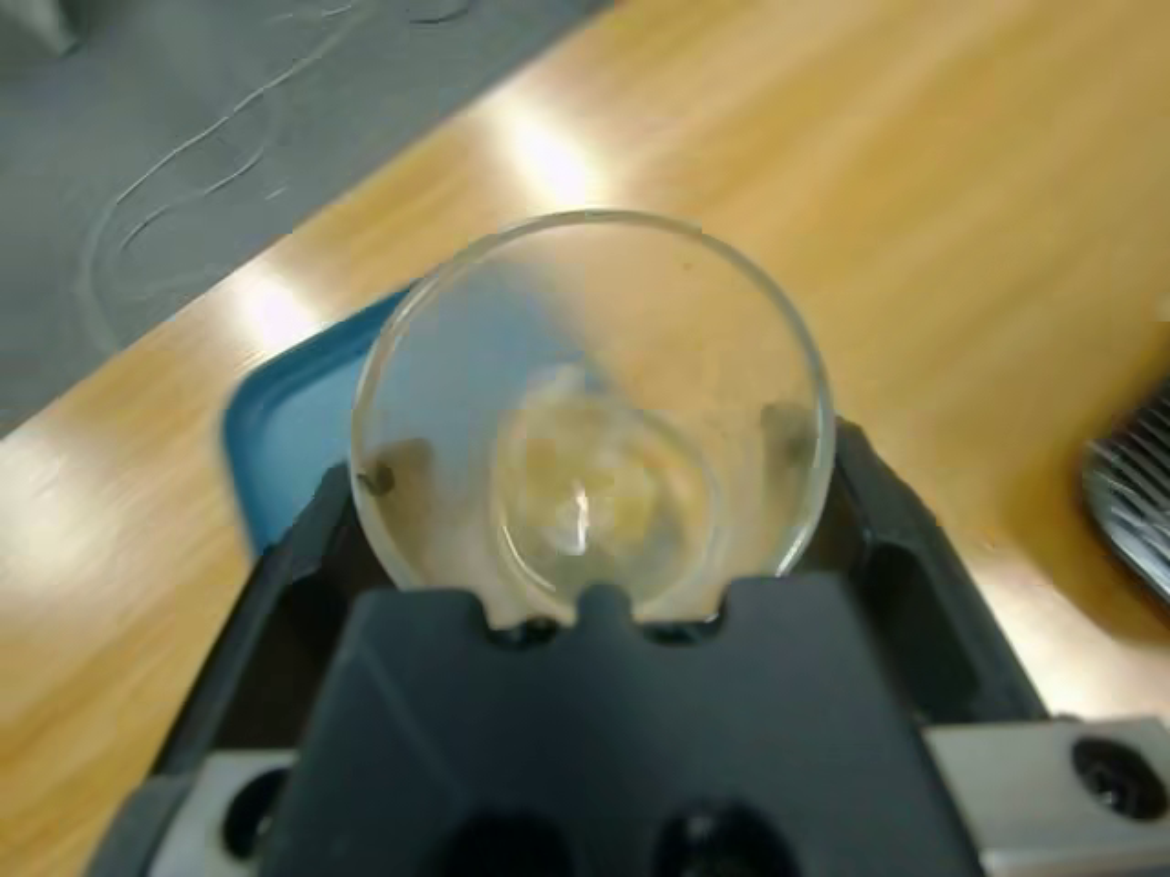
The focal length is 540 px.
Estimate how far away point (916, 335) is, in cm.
22.3
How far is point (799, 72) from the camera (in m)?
0.273
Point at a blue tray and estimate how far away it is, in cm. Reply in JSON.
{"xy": [286, 419], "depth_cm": 26.1}
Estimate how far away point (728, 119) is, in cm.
27.1
